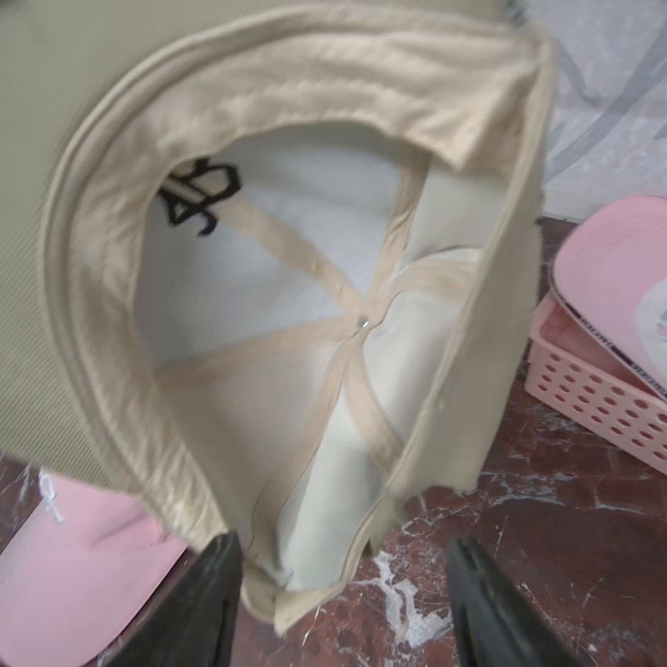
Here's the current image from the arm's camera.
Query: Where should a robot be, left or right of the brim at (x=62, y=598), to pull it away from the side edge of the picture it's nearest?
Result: right
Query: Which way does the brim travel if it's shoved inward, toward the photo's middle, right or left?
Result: right
